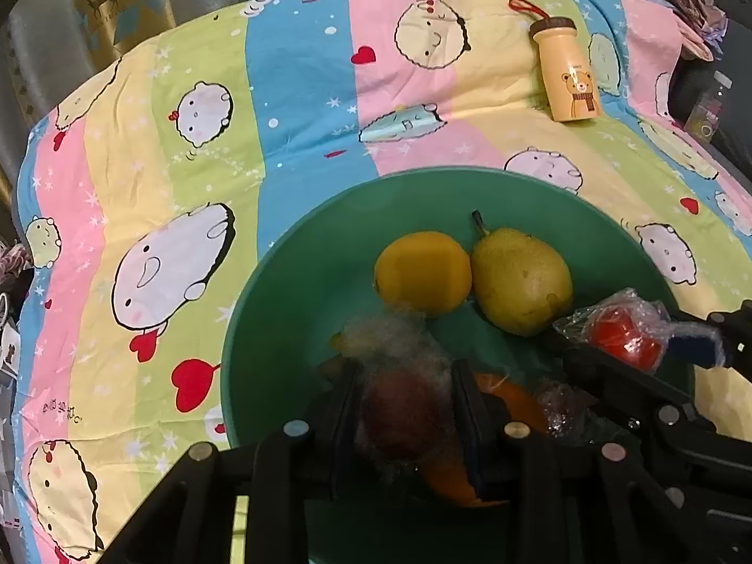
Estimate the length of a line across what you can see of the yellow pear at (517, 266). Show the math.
Actual size ≈ 5.4 cm
Opposite edges: (492, 323), (531, 236)
Apparent size = √((531 - 492)² + (323 - 236)²) = 95 px
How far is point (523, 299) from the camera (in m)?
0.164
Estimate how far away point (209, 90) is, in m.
0.264
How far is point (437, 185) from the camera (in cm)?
18.3
